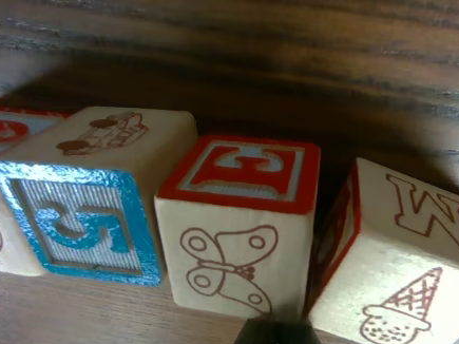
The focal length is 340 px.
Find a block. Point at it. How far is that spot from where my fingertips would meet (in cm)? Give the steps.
Where the fingertips would meet: at (275, 314), depth ≈ 9.5 cm
Block: at (79, 178), depth ≈ 6.2 cm
Forward = object depth - fingertip depth = 6.2 - 9.5 = -3.3 cm
Right of the fingertips ≈ -3.6 cm
Down from the fingertips ≈ -3.7 cm
Straight-line distance = √(forward² + right² + down²) = √((-3.3)² + (-3.6)² + (-3.7)²) = 6.1 cm
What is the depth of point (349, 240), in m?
0.07
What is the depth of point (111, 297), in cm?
13.2
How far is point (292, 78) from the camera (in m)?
0.08
